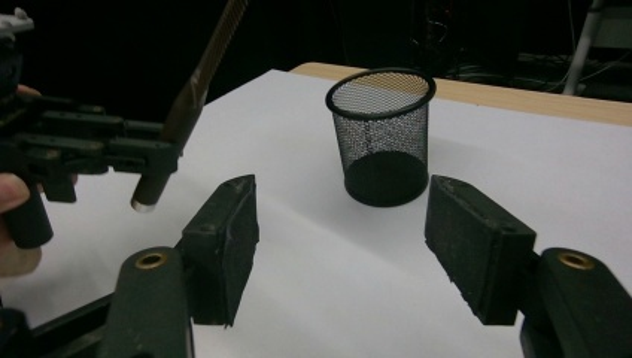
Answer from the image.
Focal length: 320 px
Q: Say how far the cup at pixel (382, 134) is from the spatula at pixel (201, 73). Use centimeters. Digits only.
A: 13.6
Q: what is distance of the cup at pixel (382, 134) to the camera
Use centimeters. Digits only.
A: 25.0
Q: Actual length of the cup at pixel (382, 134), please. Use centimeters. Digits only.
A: 12.7
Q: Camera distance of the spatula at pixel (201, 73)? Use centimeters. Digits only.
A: 19.5
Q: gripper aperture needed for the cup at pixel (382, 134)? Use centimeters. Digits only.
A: 7.4
